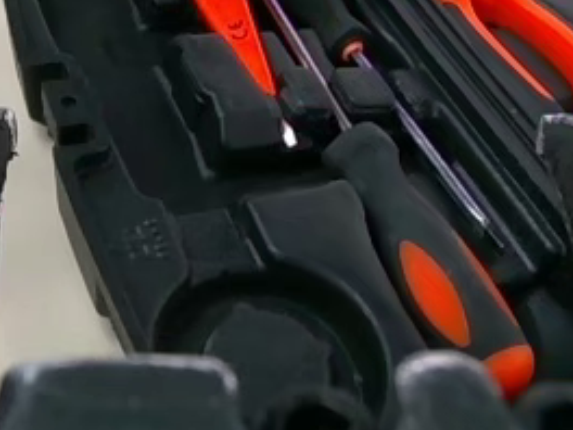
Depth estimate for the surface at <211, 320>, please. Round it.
23 cm
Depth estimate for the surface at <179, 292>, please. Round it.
22 cm
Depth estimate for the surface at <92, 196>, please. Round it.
23 cm
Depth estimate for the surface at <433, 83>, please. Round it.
30 cm
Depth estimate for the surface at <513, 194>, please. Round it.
27 cm
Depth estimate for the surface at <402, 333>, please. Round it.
23 cm
